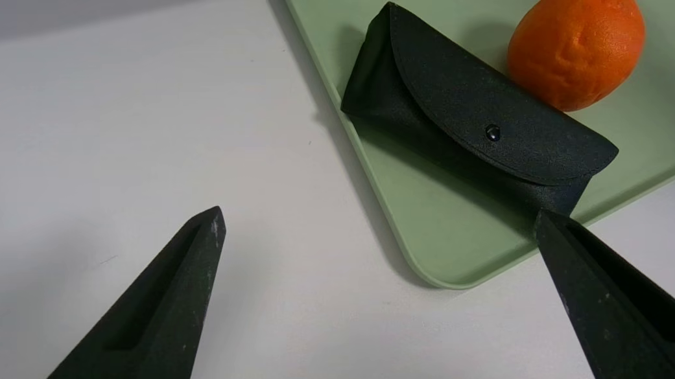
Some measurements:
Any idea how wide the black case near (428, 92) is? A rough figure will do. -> 6 centimeters.
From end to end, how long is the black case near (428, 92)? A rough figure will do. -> 16 centimeters.
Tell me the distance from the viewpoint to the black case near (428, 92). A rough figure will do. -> 23 centimeters.
